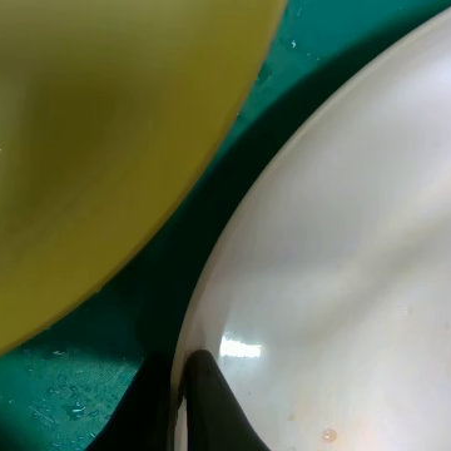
how much further forward from fingertips to the pale yellow-green plate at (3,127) Answer: About 1 centimeter
For the pale yellow-green plate, give the up-or-down offset from the gripper's boresight in the wrist image. Answer: Up: 5 centimeters
left or right for the pale yellow-green plate Answer: Left
